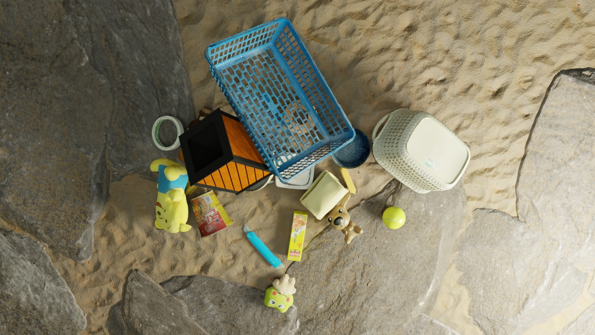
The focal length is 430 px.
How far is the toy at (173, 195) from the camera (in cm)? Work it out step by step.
Edge pixels: (168, 159), (174, 233)
Actual size ≈ 20.2 cm
Size in the image = sqrt((174 - 168)^2 + (233 - 159)^2) = 74 px
Distance = focal length * actual size / size in the image = 430 * 20.2 / 74 = 117.4 cm
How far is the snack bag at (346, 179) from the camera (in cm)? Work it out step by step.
Edge pixels: (343, 167), (354, 194)
Actual size ≈ 8.4 cm
Size in the image = sqrt((354 - 343)^2 + (194 - 167)^2) = 29 px
Distance = focal length * actual size / size in the image = 430 * 8.4 / 29 = 124.6 cm
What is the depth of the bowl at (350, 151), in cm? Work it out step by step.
Edge pixels: (366, 135), (339, 165)
Actual size ≈ 11.3 cm
Size in the image = sqrt((366 - 339)^2 + (165 - 135)^2) = 40 px
Distance = focal length * actual size / size in the image = 430 * 11.3 / 40 = 121.5 cm
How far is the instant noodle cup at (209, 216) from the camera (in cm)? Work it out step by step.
Edge pixels: (200, 195), (218, 231)
Actual size ≈ 11.4 cm
Size in the image = sqrt((218 - 200)^2 + (231 - 195)^2) = 40 px
Distance = focal length * actual size / size in the image = 430 * 11.4 / 40 = 122.5 cm
